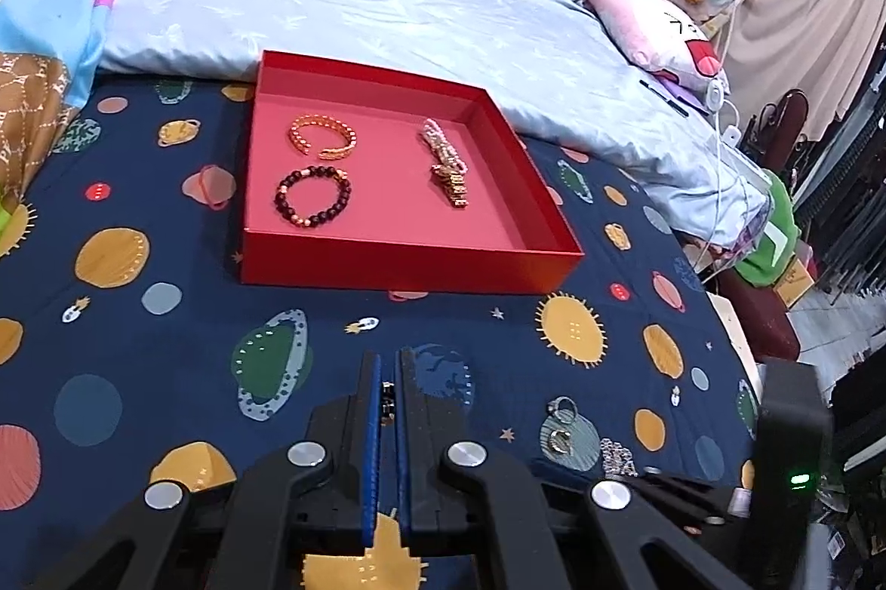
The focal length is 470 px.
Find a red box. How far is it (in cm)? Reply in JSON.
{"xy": [530, 254], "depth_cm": 31.3}
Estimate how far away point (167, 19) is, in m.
0.42
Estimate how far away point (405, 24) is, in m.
0.58
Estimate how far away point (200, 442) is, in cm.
21.0
